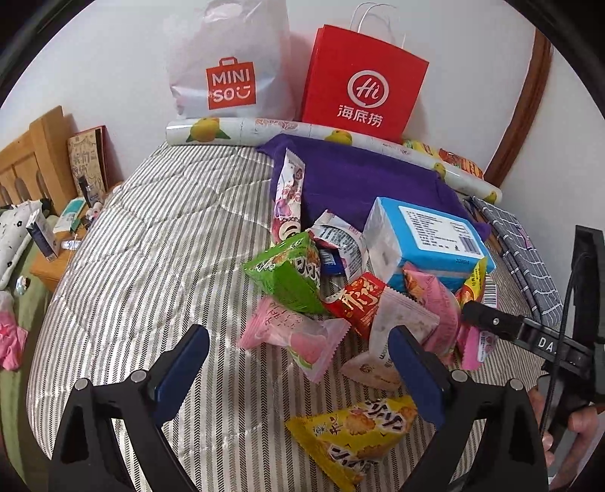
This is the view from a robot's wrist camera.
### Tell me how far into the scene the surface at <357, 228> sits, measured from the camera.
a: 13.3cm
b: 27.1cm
b: 27.1cm

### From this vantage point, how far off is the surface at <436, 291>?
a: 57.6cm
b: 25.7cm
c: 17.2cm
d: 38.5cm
c: 17.2cm

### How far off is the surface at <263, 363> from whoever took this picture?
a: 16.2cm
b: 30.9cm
a: 16.2cm

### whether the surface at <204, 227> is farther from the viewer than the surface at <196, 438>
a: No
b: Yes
b: Yes

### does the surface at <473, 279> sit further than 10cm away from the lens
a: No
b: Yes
b: Yes

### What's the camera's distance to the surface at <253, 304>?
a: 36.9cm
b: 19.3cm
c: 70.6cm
b: 19.3cm

